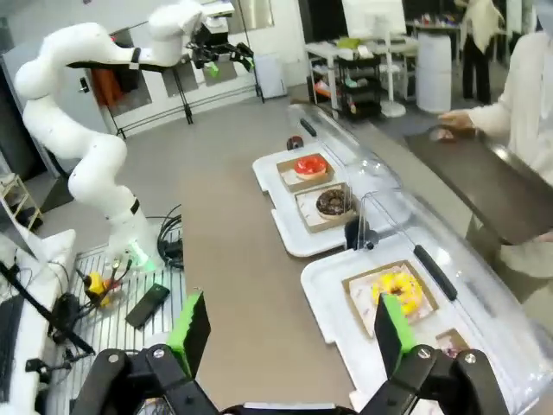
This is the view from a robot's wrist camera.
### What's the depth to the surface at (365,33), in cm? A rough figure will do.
271 centimeters.

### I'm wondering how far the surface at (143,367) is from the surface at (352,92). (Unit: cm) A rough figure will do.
325 centimeters.

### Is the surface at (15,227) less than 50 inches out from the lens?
Yes.

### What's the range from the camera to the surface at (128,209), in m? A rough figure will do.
0.87 meters.

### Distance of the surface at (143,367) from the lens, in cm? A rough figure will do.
9 centimeters.

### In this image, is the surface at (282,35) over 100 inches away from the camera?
Yes.

